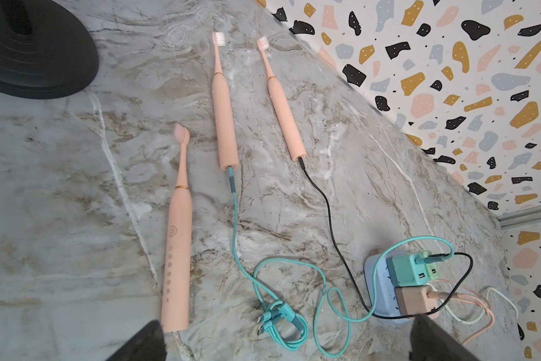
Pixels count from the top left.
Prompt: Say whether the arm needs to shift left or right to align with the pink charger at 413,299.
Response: Right

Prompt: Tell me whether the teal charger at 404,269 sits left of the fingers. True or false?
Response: False

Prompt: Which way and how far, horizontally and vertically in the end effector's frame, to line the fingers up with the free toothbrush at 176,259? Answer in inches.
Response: 4.2 in to the left / 3.1 in down

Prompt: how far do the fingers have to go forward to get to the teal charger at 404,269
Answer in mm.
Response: Approx. 204 mm

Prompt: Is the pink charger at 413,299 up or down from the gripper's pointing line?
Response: Down

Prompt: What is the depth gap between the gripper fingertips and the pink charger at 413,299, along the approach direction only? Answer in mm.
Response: Approx. 181 mm

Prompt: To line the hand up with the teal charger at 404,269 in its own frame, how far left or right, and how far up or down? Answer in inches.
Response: 6.8 in to the right / 6.4 in down

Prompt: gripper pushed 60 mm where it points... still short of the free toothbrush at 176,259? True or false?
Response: True

